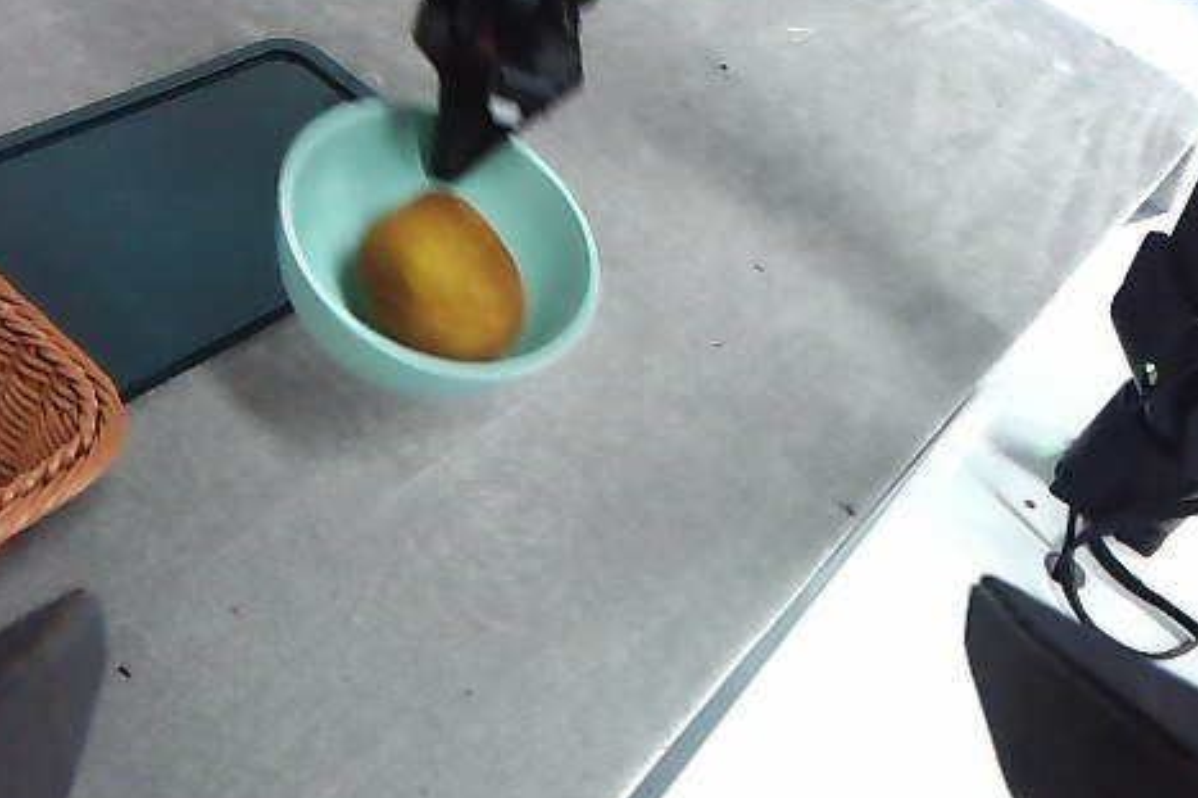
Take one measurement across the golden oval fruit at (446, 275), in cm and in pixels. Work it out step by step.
True span ≈ 6.9 cm
Edge pixels: (357, 275), (519, 275)
Span in the image = 519 - 357 = 162 px
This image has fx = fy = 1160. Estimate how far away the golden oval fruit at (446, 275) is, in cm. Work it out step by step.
Distance from the camera = focal length * true span / span in the image = 1160 * 6.9 / 162 = 49.4 cm
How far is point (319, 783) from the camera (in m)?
0.399
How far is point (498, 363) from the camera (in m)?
0.461
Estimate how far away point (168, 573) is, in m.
0.438
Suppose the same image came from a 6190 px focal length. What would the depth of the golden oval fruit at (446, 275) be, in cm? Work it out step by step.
Distance from the camera = focal length * true span / span in the image = 6190 * 6.9 / 162 = 263.6 cm
